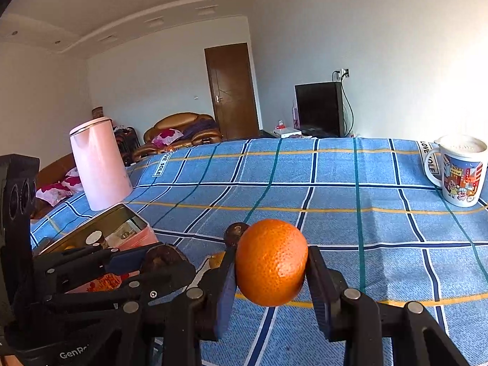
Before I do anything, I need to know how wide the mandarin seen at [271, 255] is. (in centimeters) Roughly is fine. 3 centimeters.
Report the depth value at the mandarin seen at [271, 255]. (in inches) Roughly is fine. 4 inches.
